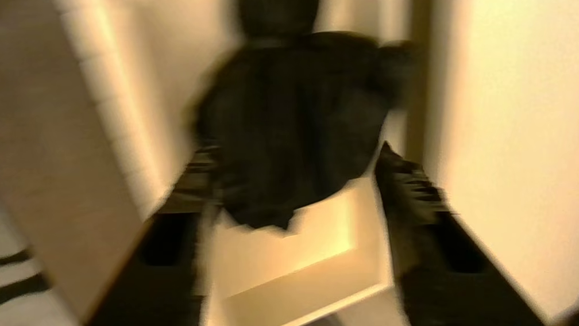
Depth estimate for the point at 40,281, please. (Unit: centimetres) The point at 40,281 is at a depth of 61 cm.
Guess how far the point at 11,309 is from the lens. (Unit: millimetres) From the lens, the point at 11,309 is about 596 mm away.
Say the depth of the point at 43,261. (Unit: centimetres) Seen from the camera, the point at 43,261 lies at a depth of 59 cm.
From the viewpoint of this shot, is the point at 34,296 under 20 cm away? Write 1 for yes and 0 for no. 0
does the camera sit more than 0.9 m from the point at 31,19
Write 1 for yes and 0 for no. 0
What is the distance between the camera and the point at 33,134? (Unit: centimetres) Along the camera's viewing axis, the point at 33,134 is 52 cm out.
